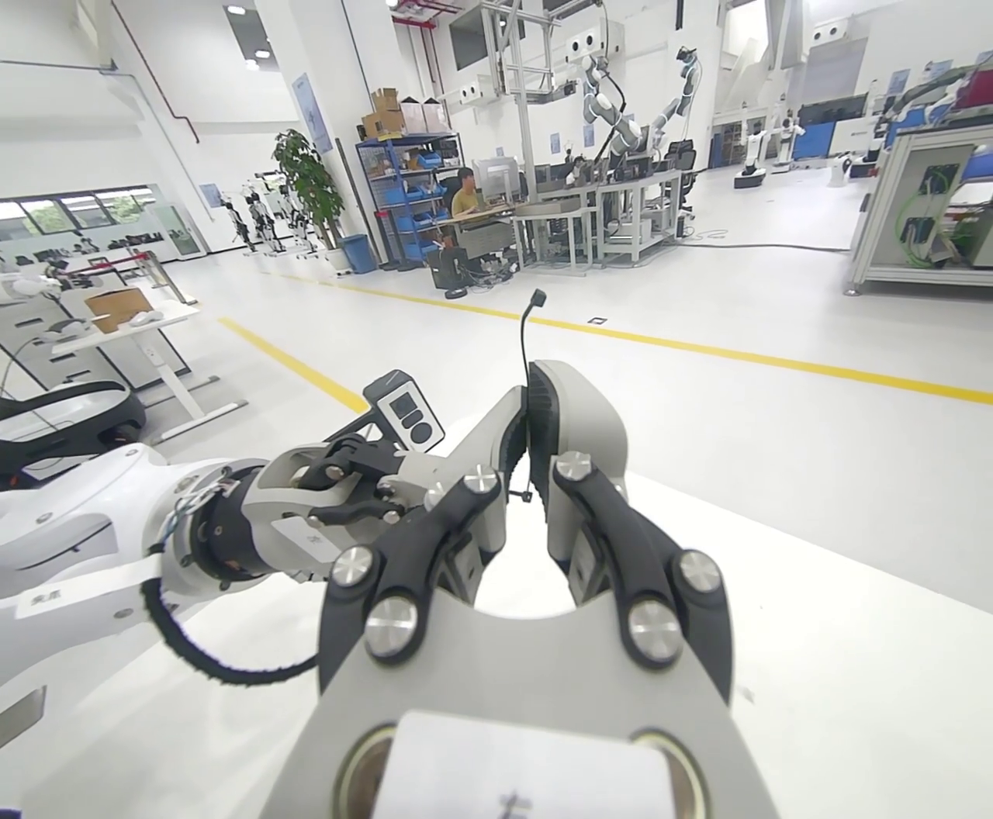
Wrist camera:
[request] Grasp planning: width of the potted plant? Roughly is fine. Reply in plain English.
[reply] 0.5 m wide.
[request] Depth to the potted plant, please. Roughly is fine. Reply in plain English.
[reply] Close to 4.6 m.
